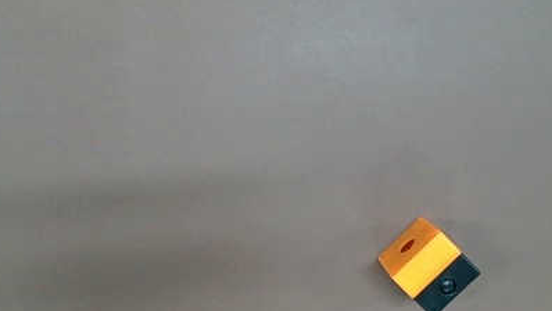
Edge to edge, the orange-yellow button spans 0.07 meters.
The z-distance from the camera to the orange-yellow button is 0.56 meters.
